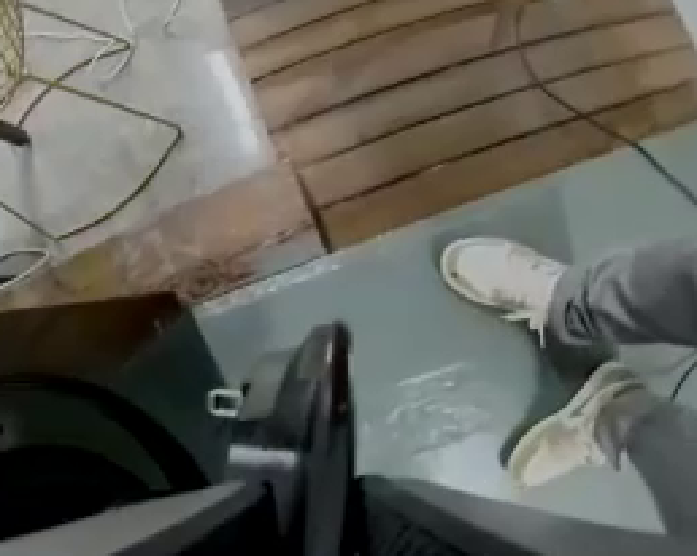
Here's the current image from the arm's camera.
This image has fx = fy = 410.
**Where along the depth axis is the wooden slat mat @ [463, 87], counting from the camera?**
721 mm

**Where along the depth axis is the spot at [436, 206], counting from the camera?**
724 mm

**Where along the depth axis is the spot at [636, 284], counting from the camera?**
421 mm

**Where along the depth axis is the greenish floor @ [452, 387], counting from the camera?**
634 mm

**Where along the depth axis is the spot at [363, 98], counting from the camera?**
716 mm

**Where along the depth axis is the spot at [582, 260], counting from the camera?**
634 mm

